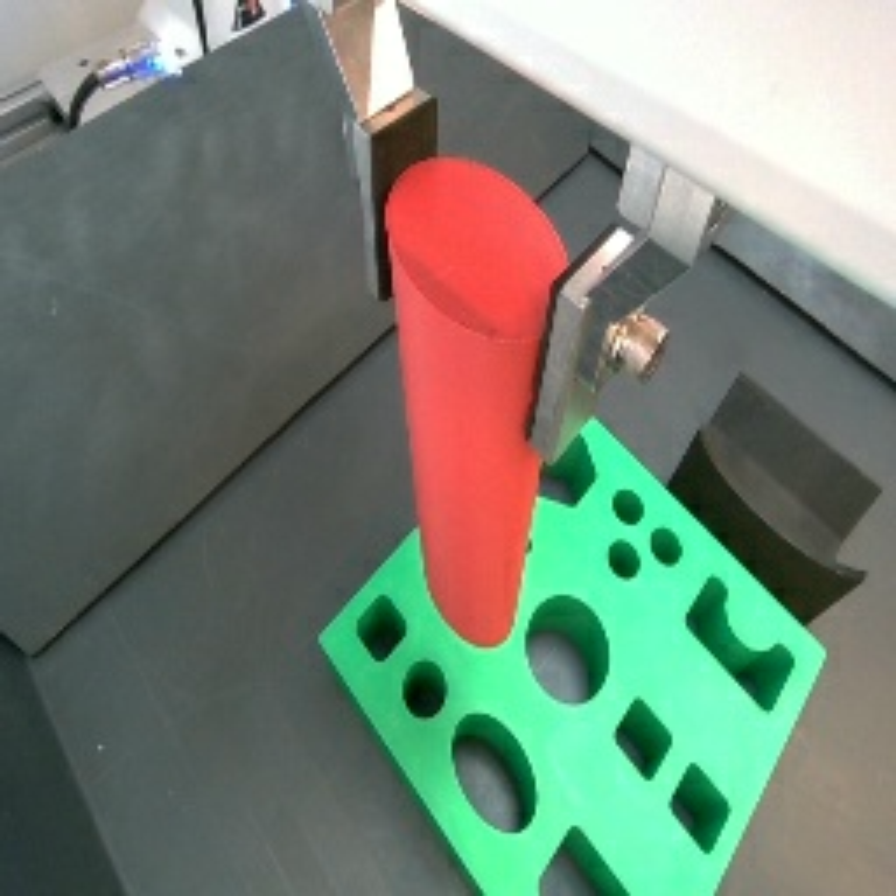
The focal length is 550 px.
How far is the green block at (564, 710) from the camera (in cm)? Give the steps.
Physical span ≈ 22.8 cm
Endpoints: (444, 830), (724, 551)
Span in pixels = sqrt((724 - 444)^2 + (830 - 551)^2) = 395 px
Depth = focal length * physical span / span in pixels = 550 * 22.8 / 395 = 31.7 cm
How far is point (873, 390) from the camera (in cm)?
48.9
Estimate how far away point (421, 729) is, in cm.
31.7
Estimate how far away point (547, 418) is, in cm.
13.4
